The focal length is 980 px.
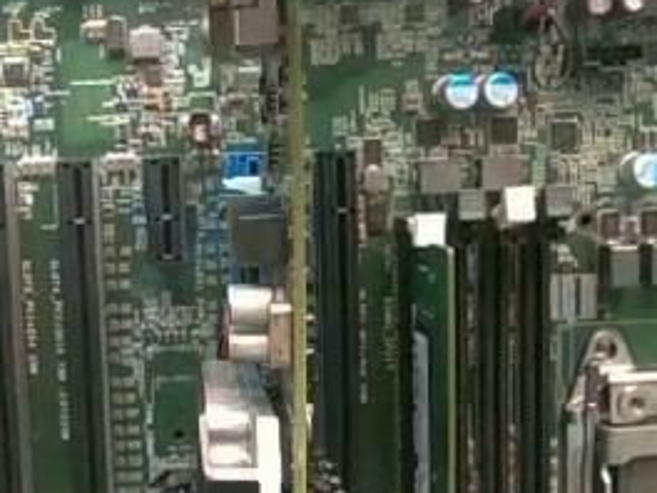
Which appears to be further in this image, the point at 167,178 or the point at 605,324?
the point at 605,324

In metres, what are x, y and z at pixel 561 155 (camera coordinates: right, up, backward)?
(0.056, 0.022, -0.248)

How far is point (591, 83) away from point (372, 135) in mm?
55

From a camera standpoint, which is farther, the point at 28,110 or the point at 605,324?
the point at 605,324

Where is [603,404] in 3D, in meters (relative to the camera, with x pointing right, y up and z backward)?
(0.067, -0.039, -0.255)

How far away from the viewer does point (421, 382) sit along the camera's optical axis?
235mm

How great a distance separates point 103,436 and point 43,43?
0.315ft

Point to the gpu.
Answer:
(262, 352)

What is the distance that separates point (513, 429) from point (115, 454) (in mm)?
99

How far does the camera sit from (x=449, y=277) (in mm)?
215

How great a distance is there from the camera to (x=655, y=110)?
251mm

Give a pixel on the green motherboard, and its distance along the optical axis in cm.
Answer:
(78,105), 22.8 cm

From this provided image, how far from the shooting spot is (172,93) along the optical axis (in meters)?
0.232

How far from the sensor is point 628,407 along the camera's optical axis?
25.4 centimetres

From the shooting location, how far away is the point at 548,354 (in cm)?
24.9

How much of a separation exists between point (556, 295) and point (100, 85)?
123 mm

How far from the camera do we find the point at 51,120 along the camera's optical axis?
228mm

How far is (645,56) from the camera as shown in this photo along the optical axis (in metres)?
0.248
